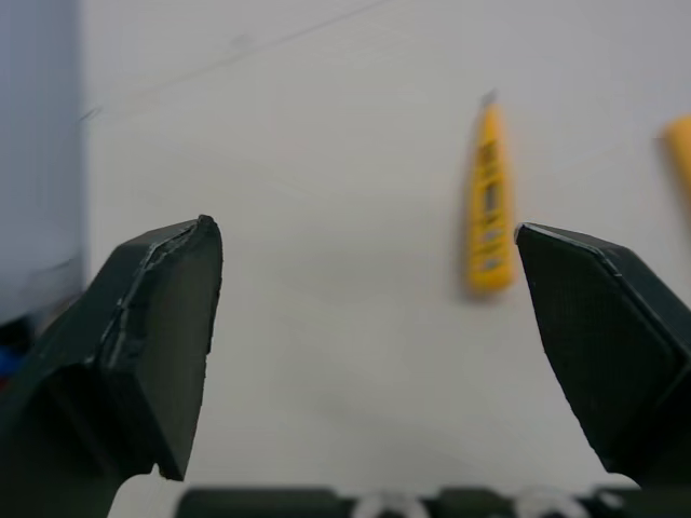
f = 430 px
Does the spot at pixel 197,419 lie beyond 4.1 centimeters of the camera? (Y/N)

Y.

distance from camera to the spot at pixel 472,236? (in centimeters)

19.8 centimeters.

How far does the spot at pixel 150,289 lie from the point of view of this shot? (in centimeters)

6.2 centimeters.

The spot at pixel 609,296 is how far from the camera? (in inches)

2.6 inches.

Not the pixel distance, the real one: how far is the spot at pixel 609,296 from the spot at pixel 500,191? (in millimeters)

149 millimeters.

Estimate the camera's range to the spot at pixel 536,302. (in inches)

3.6 inches.

